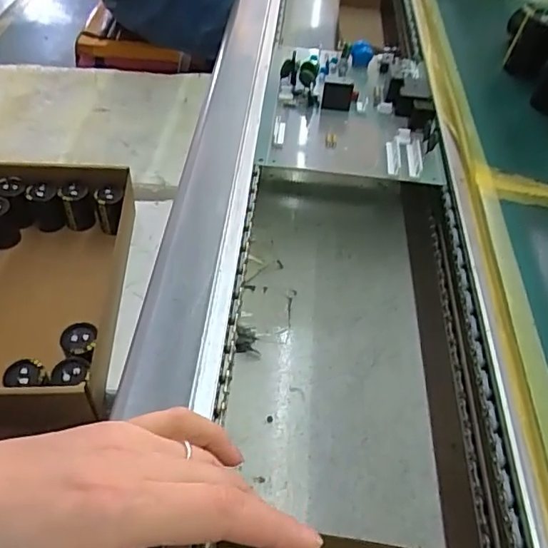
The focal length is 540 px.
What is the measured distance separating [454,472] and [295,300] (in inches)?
6.94

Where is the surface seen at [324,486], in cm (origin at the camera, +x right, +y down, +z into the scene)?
(3.3, 13.8, 35.3)

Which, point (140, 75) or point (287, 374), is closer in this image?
point (287, 374)

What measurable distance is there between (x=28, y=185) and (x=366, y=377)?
0.463 metres

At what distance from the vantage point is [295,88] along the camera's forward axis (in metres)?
0.471

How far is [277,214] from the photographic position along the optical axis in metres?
0.553

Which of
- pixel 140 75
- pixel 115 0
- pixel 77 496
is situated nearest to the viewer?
pixel 77 496

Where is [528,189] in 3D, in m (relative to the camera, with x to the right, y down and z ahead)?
(0.182, -0.060, 0.387)

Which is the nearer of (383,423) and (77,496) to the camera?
(77,496)

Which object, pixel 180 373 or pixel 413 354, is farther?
pixel 413 354

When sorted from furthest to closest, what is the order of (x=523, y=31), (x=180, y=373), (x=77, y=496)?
(x=523, y=31), (x=180, y=373), (x=77, y=496)

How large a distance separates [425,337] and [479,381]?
0.145 metres

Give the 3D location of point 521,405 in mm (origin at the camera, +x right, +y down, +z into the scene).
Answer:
(127, 67, 277)

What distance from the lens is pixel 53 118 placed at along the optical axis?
0.814 meters

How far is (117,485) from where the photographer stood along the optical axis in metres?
0.181

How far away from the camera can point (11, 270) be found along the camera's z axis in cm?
62.6

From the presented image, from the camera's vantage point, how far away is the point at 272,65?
0.491 metres

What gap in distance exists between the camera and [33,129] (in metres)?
0.787

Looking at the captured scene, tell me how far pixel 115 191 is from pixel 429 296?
386 millimetres

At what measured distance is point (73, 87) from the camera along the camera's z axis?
2.835 ft

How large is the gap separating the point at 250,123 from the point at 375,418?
0.796 feet

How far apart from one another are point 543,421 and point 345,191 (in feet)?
1.183

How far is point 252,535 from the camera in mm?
192
